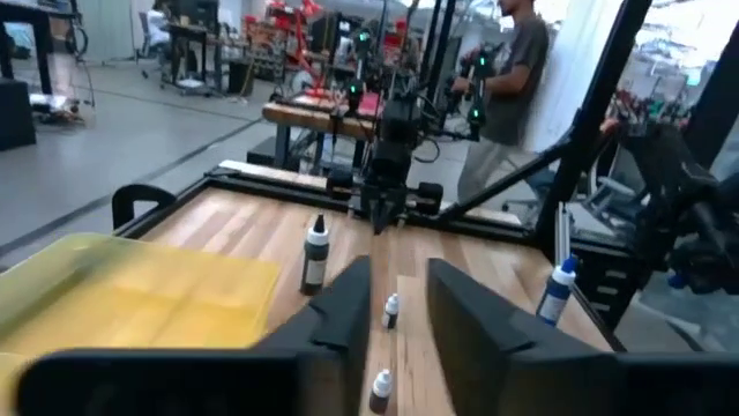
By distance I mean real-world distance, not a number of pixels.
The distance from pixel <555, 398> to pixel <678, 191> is 99.2 centimetres.
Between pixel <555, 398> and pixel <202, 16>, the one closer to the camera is pixel <555, 398>.
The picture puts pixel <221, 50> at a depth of 413.1 centimetres.
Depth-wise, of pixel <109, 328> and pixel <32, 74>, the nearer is pixel <109, 328>.
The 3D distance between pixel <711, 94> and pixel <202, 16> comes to 448.0 centimetres.
